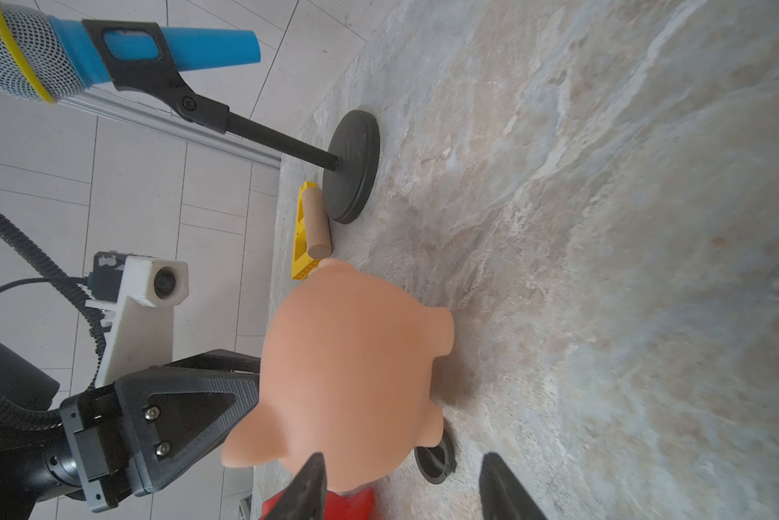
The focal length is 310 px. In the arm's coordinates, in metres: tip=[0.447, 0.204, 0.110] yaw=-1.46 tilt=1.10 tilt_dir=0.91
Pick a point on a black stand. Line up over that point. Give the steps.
Black stand: pixel (354, 167)
Going straight down, the gripper lands at: (562, 430)
Error right in the picture ~ -0.185 m
Error up in the picture ~ 0.215 m
Picture right, in the arm's axes = (cos(yaw), sin(yaw)) = (cos(-1.46), sin(-1.46)) = (0.111, -0.994)
Picture up, in the arm's axes = (-sin(yaw), cos(yaw)) = (0.994, 0.111)
Move = error right * picture right + error up * picture up = -0.185 * (0.111, -0.994) + 0.215 * (0.994, 0.111) = (0.193, 0.208) m
Target = tip + move = (0.447, 0.204) + (0.193, 0.208) = (0.640, 0.412) m
Distance to move = sqrt(0.193**2 + 0.208**2) = 0.284 m
Lined up before moving (within 0.02 m)? 0.284 >= 0.02, so no
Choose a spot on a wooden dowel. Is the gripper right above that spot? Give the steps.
Wooden dowel: pixel (318, 224)
Going straight down, the gripper lands at: (562, 430)
Error right in the picture ~ -0.278 m
Error up in the picture ~ 0.186 m
Picture right, in the arm's axes = (cos(yaw), sin(yaw)) = (cos(-1.46), sin(-1.46)) = (0.111, -0.994)
Picture up, in the arm's axes = (-sin(yaw), cos(yaw)) = (0.994, 0.111)
Move = error right * picture right + error up * picture up = -0.278 * (0.111, -0.994) + 0.186 * (0.994, 0.111) = (0.154, 0.297) m
Target = tip + move = (0.447, 0.204) + (0.154, 0.297) = (0.601, 0.501) m
Distance to move = sqrt(0.154**2 + 0.297**2) = 0.335 m
Lined up (within 0.02 m)? 0.335 >= 0.02, so no
